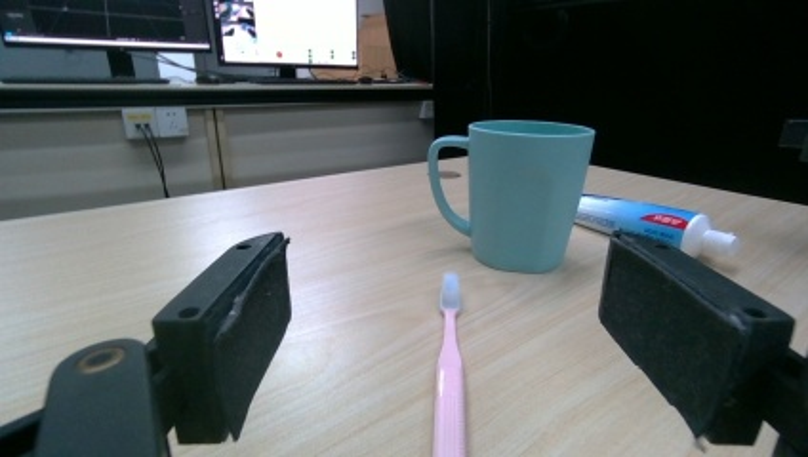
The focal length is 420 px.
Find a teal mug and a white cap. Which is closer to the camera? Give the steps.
Teal mug: at (528, 155), depth ≈ 26.3 cm
White cap: at (719, 242), depth ≈ 30.3 cm
Depths: 26.3 < 30.3
Closer: teal mug
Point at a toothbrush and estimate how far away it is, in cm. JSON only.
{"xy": [450, 402], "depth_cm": 17.7}
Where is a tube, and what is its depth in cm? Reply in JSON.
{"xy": [675, 225], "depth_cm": 31.9}
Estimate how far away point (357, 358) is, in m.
0.210
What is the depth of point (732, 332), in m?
0.063
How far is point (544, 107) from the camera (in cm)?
122.3
